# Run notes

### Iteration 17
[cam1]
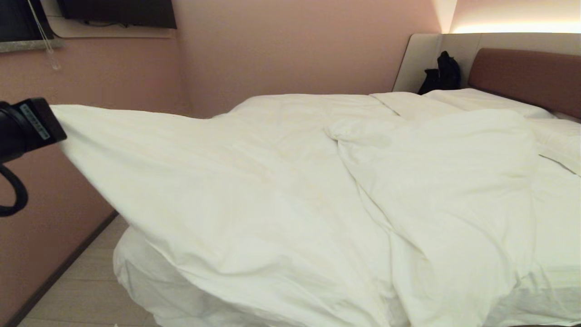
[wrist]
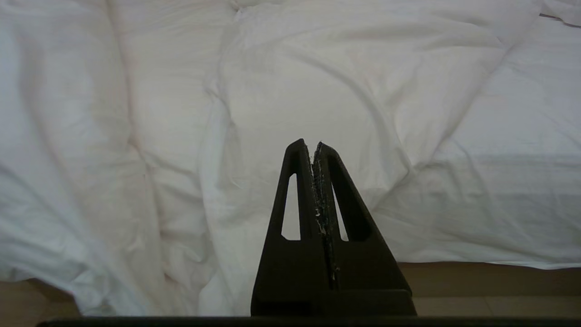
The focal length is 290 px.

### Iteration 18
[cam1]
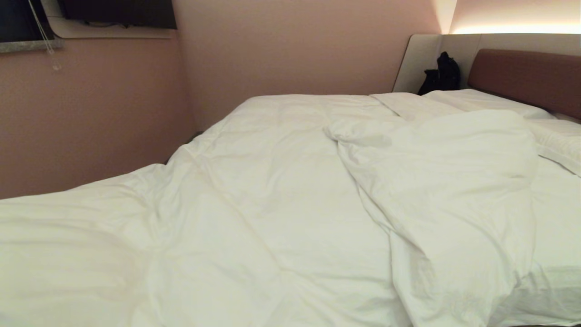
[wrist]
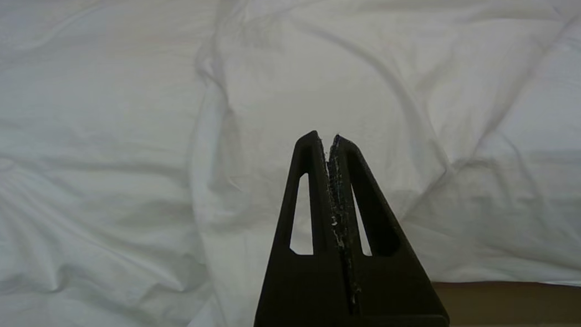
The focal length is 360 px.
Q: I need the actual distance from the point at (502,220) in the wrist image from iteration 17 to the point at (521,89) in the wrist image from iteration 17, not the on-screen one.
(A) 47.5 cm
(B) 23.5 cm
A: B
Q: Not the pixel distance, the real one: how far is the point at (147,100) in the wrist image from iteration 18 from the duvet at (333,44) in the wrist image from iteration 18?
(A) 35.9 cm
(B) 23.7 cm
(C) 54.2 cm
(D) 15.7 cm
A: B
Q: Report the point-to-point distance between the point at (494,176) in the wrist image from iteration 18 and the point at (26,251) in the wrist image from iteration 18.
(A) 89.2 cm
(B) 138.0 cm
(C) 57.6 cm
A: C
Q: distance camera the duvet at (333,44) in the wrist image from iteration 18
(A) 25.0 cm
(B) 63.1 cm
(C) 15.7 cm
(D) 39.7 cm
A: D
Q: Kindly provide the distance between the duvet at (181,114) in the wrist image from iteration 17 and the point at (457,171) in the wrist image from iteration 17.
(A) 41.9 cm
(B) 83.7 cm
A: A
